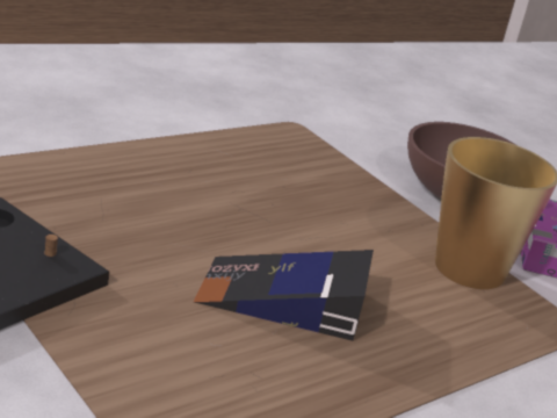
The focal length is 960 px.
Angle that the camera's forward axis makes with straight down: 62°
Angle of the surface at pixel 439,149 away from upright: 32°
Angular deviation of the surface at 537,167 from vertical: 7°
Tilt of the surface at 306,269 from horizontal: 18°
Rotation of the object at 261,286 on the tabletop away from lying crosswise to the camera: 11°
